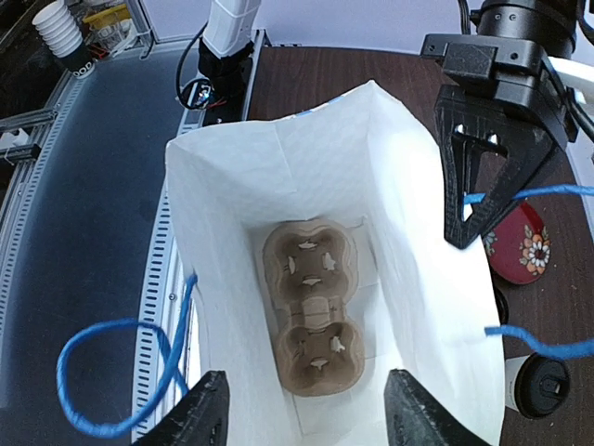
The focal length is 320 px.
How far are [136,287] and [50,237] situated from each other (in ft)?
0.770

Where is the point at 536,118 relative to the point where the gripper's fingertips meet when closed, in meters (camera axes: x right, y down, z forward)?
(0.096, -0.097, 0.008)

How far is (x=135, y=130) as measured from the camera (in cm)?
54.6

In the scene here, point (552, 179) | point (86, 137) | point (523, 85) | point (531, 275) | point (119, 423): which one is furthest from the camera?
point (86, 137)

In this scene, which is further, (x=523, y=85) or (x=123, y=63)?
(x=123, y=63)

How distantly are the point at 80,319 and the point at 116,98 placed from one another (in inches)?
18.49

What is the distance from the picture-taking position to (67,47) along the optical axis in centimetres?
52.5

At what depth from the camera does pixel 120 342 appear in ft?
1.310

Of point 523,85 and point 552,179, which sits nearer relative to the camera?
point 523,85

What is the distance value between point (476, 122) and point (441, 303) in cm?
10.8

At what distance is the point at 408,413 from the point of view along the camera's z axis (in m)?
0.075

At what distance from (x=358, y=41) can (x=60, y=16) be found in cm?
71.2

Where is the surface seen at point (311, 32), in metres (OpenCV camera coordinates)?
(0.023, -0.447, 0.660)

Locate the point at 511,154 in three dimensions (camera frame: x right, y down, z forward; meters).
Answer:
(0.097, -0.030, 0.121)

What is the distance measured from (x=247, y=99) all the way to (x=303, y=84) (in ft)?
0.381

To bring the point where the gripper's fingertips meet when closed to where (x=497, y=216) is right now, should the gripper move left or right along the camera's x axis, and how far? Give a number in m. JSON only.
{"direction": "right", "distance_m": 0.101}

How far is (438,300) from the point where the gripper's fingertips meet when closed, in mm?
121

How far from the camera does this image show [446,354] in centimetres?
16.7

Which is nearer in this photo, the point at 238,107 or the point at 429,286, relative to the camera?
the point at 429,286

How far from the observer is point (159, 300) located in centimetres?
42.5

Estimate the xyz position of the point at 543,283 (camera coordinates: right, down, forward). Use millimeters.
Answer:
(415, 108, 423)

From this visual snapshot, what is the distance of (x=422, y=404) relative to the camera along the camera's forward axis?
0.069 metres

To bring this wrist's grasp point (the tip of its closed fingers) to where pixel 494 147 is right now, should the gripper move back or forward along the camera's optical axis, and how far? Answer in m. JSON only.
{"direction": "forward", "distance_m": 0.041}

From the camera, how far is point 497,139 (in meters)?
0.126

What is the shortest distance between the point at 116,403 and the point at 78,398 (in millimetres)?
78

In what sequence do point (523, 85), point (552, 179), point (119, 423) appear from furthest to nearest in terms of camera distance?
point (552, 179) > point (119, 423) > point (523, 85)

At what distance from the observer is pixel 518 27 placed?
0.108 meters
